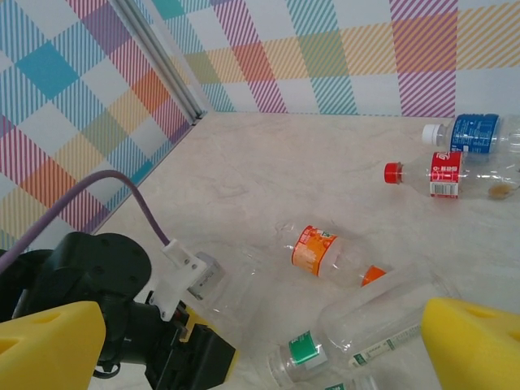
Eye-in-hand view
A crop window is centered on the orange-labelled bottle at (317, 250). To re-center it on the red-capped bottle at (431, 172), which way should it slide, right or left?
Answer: right
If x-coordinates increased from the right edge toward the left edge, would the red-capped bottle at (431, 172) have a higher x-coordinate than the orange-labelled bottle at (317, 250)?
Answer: no
